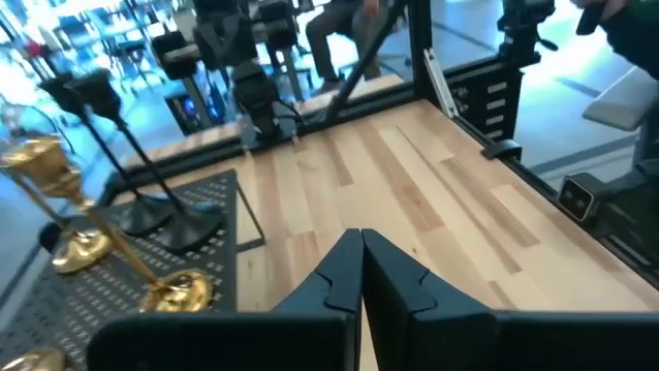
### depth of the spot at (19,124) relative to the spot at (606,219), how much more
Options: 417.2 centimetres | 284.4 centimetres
284.4 centimetres

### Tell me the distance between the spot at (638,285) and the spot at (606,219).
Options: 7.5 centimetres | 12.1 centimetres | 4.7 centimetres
7.5 centimetres

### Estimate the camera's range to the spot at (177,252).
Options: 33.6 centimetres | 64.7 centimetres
33.6 centimetres

